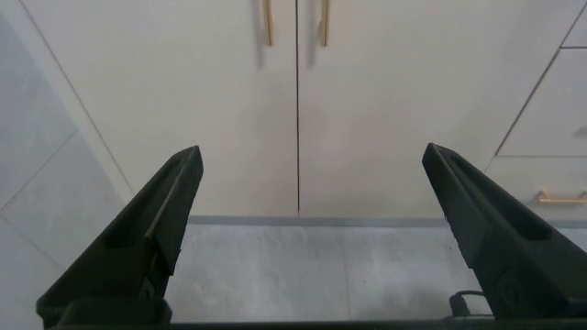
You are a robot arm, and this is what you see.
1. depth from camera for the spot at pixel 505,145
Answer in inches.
Roughly 23.5 inches.
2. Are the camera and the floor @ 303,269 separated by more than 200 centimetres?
No.
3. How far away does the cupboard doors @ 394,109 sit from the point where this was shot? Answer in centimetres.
Roughly 54.5 centimetres.
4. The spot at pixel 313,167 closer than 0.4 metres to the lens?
No.
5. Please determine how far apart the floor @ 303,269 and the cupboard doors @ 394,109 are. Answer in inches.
Roughly 18.9 inches.
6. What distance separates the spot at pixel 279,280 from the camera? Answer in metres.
Roughly 0.777 metres.
